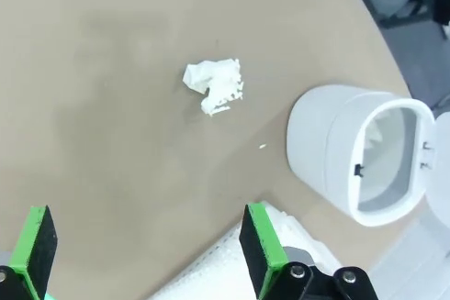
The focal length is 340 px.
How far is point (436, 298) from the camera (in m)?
1.006
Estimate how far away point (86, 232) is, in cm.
39.6
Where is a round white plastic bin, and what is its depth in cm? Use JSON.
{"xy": [332, 150], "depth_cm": 30.7}
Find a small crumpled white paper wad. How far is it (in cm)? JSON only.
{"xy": [213, 85], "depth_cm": 36.9}
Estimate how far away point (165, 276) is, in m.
0.428
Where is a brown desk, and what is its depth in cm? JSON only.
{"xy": [22, 44], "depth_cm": 33.5}
